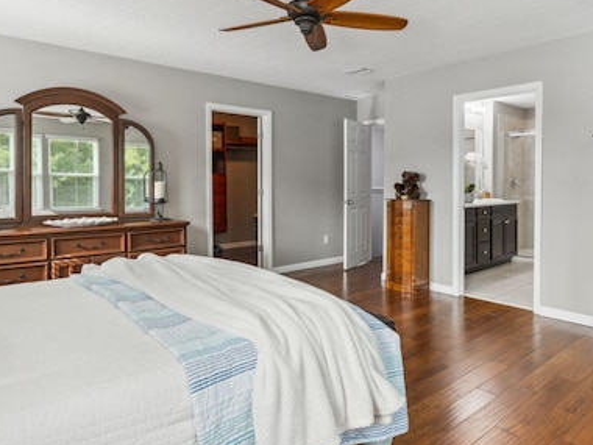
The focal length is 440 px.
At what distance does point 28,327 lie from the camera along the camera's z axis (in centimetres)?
184

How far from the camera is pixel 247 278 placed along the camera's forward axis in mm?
2375

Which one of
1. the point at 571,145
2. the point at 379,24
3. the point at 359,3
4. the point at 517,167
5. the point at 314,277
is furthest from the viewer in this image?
the point at 517,167

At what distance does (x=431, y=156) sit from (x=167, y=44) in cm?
302

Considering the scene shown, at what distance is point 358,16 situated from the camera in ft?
8.15

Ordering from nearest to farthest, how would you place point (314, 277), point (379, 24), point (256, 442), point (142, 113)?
point (256, 442), point (379, 24), point (142, 113), point (314, 277)

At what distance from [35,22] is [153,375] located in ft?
11.4

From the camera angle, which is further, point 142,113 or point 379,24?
point 142,113

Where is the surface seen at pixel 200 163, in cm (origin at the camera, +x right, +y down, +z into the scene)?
(-110, -70, 511)

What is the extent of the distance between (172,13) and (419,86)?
2920 millimetres

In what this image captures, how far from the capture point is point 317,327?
66.8 inches

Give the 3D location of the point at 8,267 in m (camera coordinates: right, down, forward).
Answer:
(-2.28, 0.35, 3.65)

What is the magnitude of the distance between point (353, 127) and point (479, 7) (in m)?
3.17

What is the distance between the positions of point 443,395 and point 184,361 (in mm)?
1746

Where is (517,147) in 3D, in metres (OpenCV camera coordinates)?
(3.75, -1.28, 7.16)

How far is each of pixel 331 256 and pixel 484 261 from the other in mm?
2169

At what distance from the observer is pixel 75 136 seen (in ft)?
14.1

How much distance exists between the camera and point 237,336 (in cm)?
159

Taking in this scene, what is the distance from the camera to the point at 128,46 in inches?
162

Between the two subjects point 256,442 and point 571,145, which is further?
point 571,145

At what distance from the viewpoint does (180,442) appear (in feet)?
4.50

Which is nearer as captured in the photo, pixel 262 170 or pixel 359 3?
pixel 359 3

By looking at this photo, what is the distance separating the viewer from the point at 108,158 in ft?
14.7
